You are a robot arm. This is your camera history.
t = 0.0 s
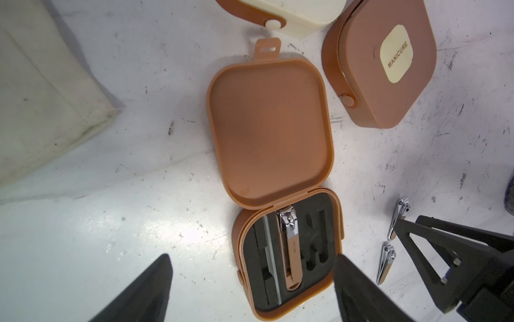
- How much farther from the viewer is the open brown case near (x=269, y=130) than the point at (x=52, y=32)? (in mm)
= 63
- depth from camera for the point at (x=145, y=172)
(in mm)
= 135
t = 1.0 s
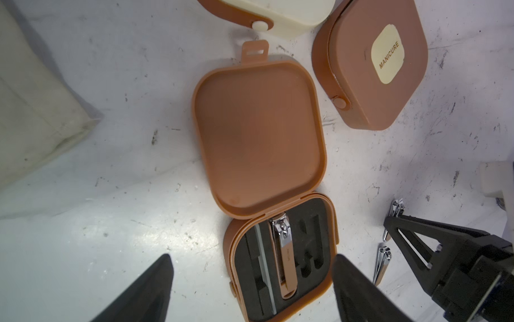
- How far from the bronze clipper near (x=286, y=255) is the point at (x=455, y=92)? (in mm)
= 337
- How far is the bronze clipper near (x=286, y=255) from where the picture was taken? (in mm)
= 173
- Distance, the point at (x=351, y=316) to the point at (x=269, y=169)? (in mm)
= 101
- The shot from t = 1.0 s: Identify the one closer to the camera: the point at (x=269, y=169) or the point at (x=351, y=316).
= point at (x=351, y=316)
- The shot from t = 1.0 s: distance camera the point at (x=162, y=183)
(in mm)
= 136
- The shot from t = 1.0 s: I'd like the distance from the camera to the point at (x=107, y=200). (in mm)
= 124
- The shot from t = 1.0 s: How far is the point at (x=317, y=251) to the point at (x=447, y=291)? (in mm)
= 122
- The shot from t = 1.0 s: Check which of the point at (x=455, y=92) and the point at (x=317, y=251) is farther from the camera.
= point at (x=455, y=92)
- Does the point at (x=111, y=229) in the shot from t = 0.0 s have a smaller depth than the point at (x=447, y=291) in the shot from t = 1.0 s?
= yep
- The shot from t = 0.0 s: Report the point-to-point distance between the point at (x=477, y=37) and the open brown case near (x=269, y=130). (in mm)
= 350
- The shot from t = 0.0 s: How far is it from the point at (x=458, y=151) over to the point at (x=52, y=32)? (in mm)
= 479
